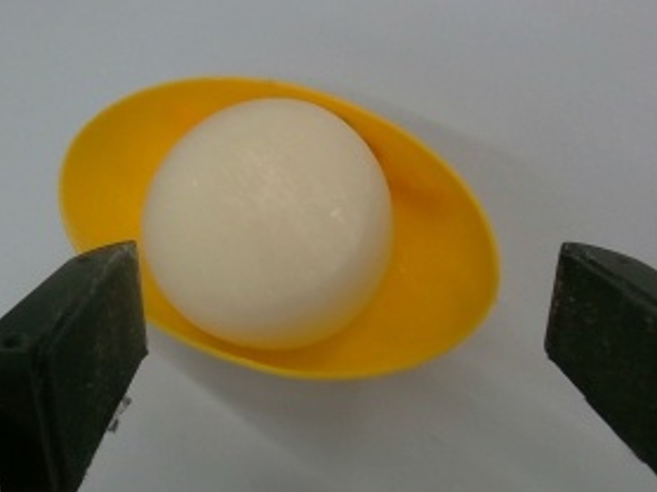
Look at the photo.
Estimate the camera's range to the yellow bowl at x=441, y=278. around 6 inches
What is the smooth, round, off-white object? A ball
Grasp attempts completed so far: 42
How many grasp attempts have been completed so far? 42 grasp attempts
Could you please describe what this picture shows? A smooth, off-white ball rests inside a yellow oval container on a pale surface, with two dark gripper fingers at the edges of the view.
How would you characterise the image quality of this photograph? The image is somewhat soft and grainy, with dim, diffuse lighting.
